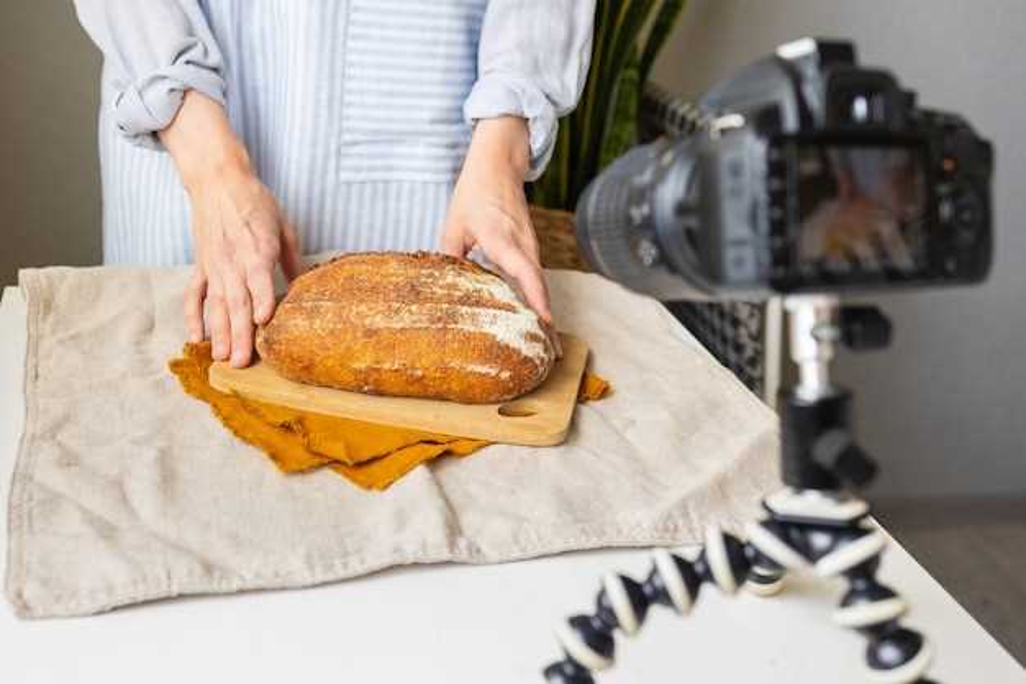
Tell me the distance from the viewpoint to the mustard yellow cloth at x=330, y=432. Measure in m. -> 1.439 metres
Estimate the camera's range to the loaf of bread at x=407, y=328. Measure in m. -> 1.487 metres
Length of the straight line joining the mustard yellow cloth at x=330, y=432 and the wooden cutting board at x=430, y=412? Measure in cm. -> 8.1 centimetres
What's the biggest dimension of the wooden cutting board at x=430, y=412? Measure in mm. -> 281 millimetres
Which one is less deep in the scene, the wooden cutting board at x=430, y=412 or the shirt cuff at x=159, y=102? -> The wooden cutting board
